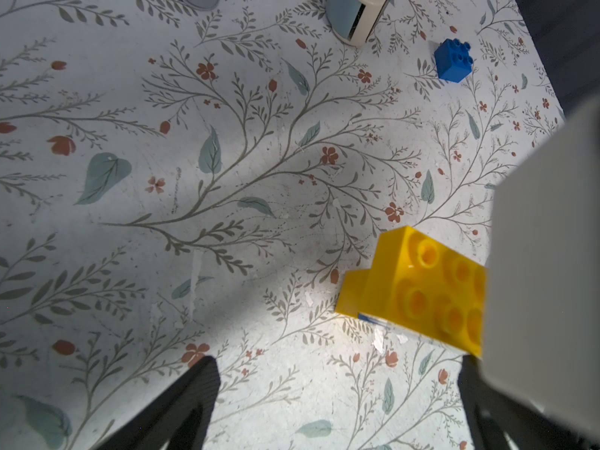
### Sorting objects by depth in ascending order, with depth measured from the camera, which comes first, the blue block seen at (453,60) or the yellow toy block seen at (420,288)?
A: the yellow toy block B: the blue block
A

### Which side edge of the image is the blue block seen at (453,60) not close to, right or left?
A: left B: right
A

### Suppose the picture is rotated 270 degrees clockwise. Is the blue block seen at (453,60) then in the top or bottom half?
A: bottom B: top
B

### Does `assert z(the blue block seen at (453,60)) >= z(the yellow toy block seen at (420,288))` pass, with z the distance along the camera's optical axis?
A: yes B: no
A

### Is it true that the yellow toy block seen at (420,288) is anywhere but the left half of the image?
A: yes B: no
A

